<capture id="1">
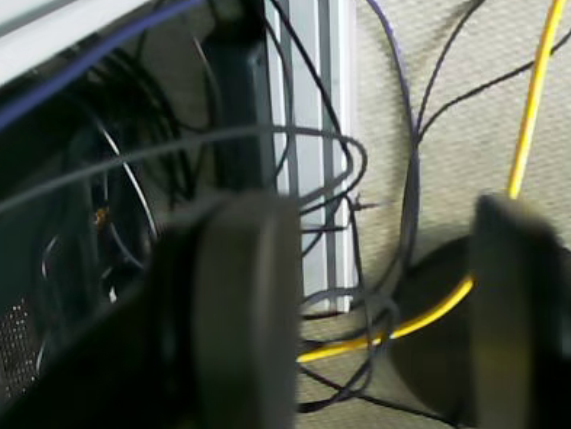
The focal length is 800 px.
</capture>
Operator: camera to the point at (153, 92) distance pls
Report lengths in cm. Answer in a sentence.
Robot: It's roughly 62 cm from the lens.
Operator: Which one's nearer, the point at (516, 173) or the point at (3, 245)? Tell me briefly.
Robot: The point at (3, 245), I think.
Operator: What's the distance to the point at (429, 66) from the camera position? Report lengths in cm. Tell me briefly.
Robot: 59 cm or so.
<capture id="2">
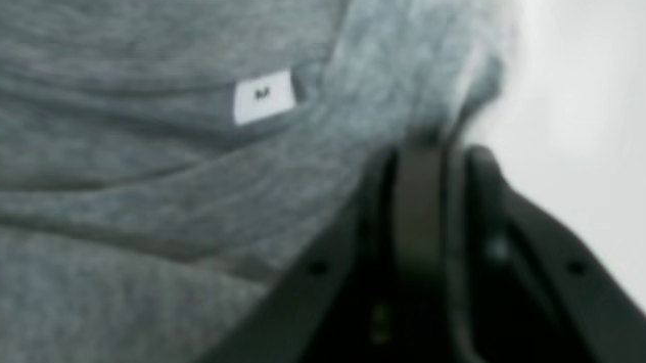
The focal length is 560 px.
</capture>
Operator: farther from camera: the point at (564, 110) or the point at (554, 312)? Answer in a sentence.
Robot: The farther one is the point at (564, 110).
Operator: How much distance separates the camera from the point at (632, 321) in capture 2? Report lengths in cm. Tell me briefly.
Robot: 6 cm.
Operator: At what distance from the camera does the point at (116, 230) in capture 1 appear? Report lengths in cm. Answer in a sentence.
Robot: That's 62 cm.
